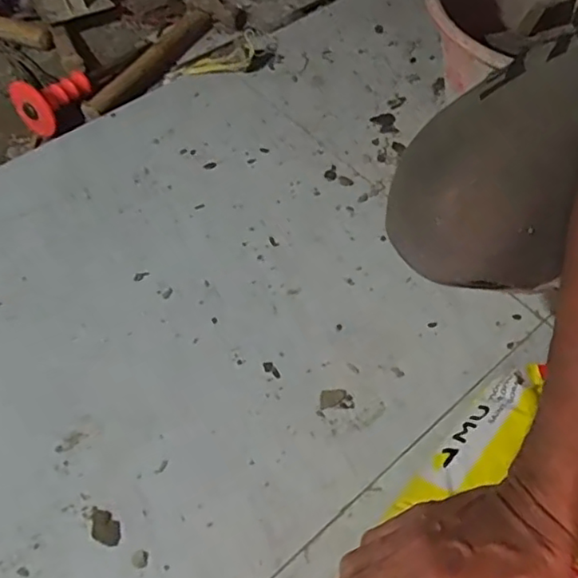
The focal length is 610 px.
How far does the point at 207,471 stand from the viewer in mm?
572

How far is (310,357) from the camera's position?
620 mm

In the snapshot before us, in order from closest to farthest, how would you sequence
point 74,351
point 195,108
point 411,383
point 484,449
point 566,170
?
point 566,170, point 484,449, point 411,383, point 74,351, point 195,108

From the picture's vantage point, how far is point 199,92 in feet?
2.876

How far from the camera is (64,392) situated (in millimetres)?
634

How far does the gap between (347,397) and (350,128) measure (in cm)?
38.4

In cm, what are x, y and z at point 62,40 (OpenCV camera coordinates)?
(-37.7, -42.1, 106.4)

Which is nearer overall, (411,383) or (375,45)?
(411,383)

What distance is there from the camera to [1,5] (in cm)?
123.0

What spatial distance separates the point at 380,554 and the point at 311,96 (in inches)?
25.51

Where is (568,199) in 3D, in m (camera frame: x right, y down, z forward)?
(0.164, -0.052, 0.335)

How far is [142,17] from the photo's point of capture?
3.665ft

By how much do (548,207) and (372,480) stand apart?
0.310m

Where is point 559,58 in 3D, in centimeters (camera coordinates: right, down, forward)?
(17.0, -14.6, 35.9)

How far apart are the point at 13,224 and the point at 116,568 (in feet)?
1.470

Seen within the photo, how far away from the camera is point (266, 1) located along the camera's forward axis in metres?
1.073

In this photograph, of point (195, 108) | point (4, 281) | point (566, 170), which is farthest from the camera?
point (195, 108)

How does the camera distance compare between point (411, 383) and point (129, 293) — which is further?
point (129, 293)

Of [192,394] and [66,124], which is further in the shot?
[66,124]

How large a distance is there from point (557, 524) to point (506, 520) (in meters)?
0.028

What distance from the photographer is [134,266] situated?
28.17 inches

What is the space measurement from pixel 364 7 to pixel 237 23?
216mm

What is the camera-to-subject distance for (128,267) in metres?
0.717
